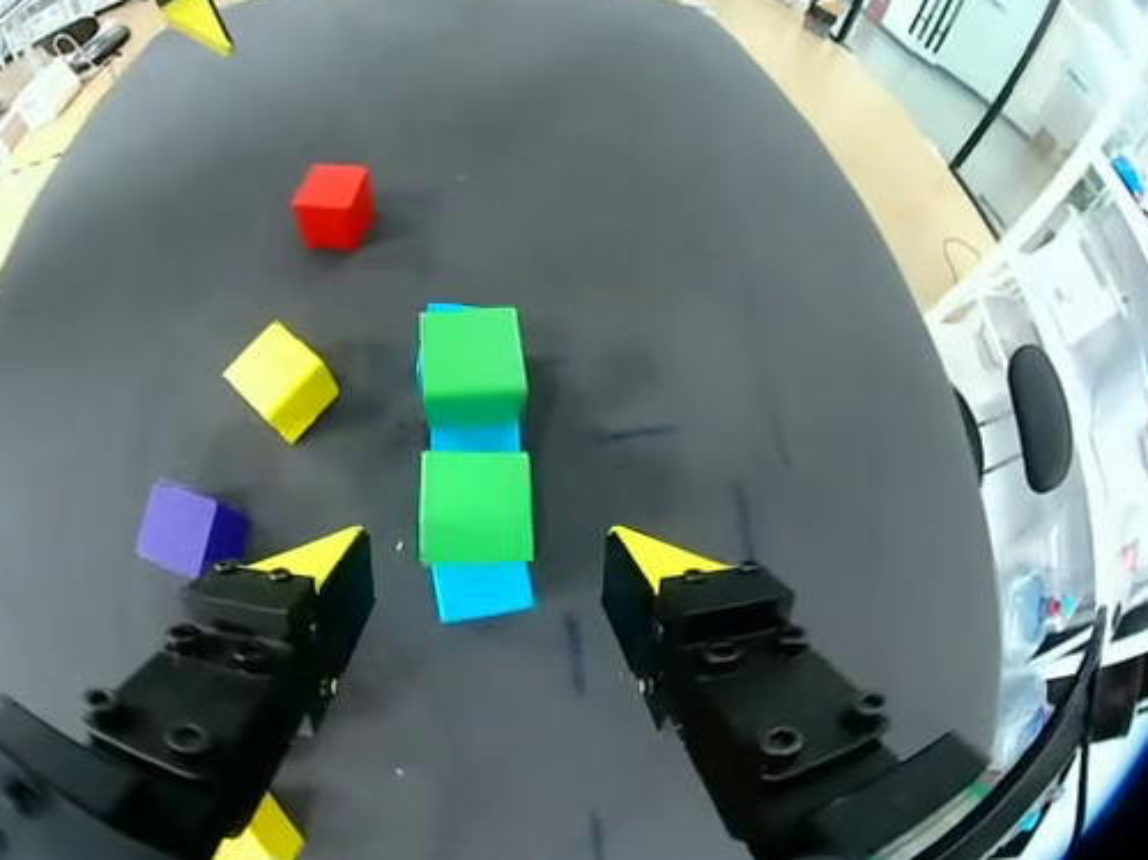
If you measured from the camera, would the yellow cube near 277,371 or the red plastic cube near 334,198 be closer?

The yellow cube

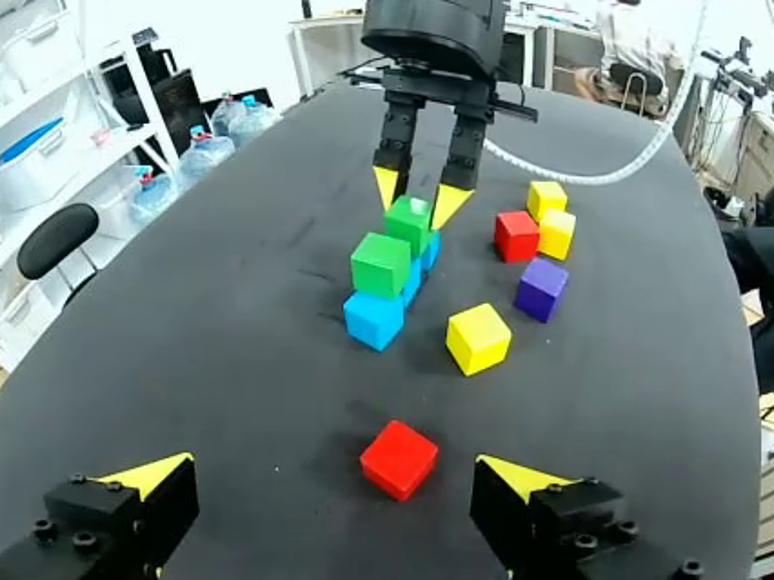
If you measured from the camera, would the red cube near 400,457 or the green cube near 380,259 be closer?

The red cube

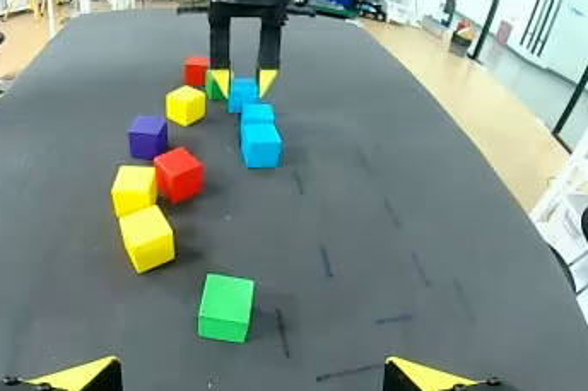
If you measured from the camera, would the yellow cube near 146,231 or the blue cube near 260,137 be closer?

The yellow cube

